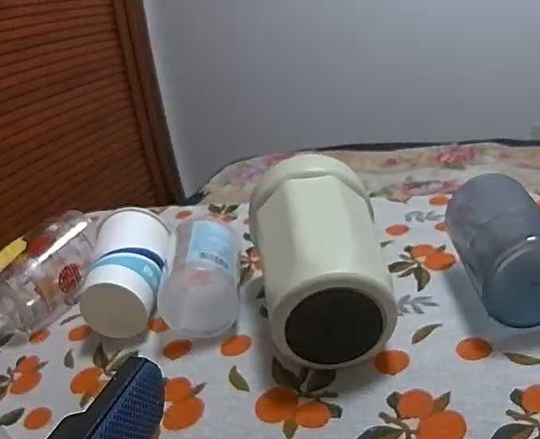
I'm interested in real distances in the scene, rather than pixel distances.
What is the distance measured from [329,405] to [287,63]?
7.229 ft

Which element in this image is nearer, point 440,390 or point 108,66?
point 440,390

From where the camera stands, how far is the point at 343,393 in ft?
0.83

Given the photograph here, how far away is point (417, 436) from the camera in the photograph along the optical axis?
0.700ft

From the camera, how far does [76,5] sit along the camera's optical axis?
115.2cm

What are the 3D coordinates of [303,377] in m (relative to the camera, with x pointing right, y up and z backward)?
(0.017, -0.091, -0.273)

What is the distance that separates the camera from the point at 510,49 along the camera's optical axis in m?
1.90

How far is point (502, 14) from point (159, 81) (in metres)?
1.76

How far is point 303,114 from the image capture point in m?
2.36

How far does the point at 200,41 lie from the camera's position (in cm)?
237.3

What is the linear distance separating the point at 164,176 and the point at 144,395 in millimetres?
1481

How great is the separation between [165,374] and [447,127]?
2.13 meters

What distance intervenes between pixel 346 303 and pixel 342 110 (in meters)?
2.14

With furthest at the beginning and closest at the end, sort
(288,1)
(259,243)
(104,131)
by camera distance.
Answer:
(288,1) → (104,131) → (259,243)

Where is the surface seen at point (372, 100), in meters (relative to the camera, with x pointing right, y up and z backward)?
(0.472, 0.559, -2.222)

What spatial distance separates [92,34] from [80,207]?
0.47m

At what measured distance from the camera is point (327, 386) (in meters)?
0.26

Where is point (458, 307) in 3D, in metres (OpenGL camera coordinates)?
(0.121, -0.058, -0.298)

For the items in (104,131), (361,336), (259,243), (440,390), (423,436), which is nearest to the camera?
(423,436)

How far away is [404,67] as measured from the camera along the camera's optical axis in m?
2.10

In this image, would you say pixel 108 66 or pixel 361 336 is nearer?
pixel 361 336

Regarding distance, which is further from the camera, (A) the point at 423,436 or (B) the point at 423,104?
(B) the point at 423,104

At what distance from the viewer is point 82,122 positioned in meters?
1.20
